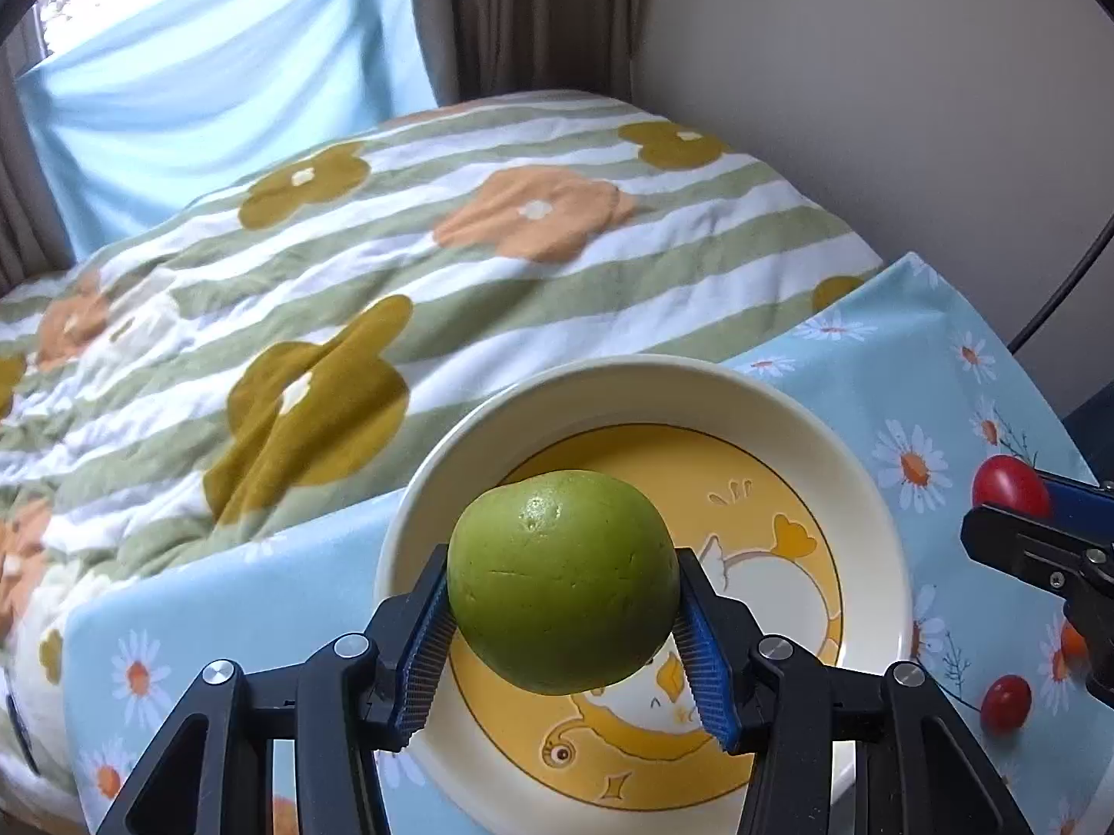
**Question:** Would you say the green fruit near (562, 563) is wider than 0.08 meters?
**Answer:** no

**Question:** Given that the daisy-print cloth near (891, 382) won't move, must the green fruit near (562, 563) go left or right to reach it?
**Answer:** right

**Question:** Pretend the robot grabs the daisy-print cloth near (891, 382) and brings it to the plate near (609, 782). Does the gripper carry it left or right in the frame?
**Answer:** left

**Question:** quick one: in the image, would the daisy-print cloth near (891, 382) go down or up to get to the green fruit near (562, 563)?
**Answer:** down

